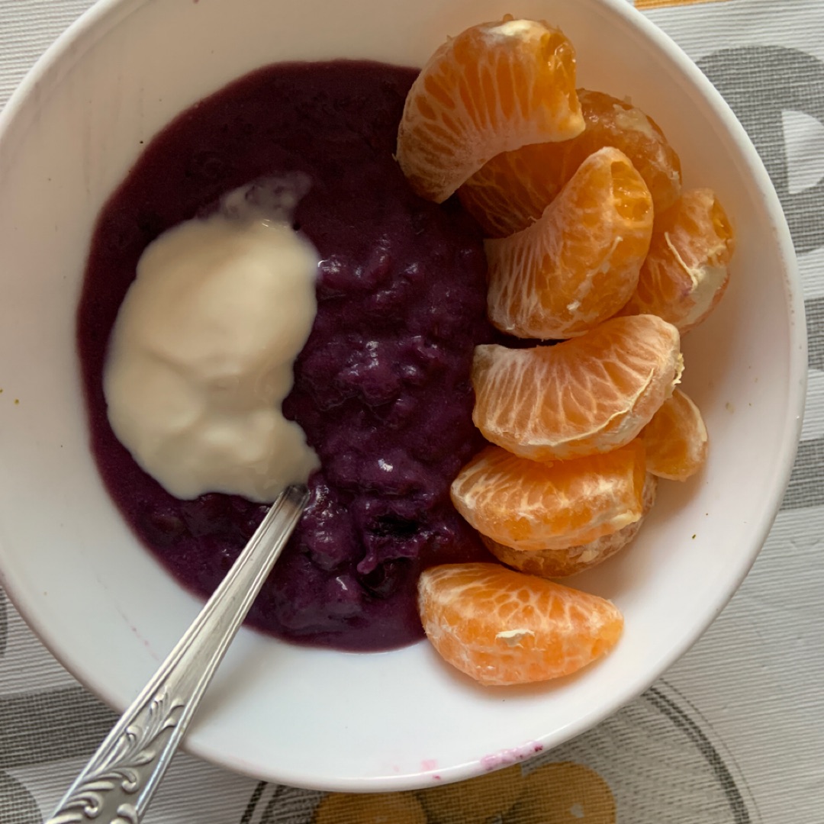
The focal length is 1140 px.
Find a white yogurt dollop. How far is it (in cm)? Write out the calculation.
Pixel: (214, 357)
Edge pixels: (197, 495), (229, 218)
Size in the image = √((229 − 197)² + (495 − 218)²) = 279 px
Real size ≈ 5.4 cm
Distance from the camera = focal length × real size / size in the image = 1140 × 5.4 / 279 = 22.1 cm
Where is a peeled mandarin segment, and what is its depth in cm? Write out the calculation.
Pixel: (558, 163)
Edge pixels: (463, 203), (662, 135)
Size in the image = √((662 − 463)² + (203 − 135)²) = 210 px
Real size ≈ 3.9 cm
Distance from the camera = focal length × real size / size in the image = 1140 × 3.9 / 210 = 21.2 cm
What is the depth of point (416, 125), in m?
0.21
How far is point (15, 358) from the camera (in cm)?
20.7
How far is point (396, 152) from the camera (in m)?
0.22
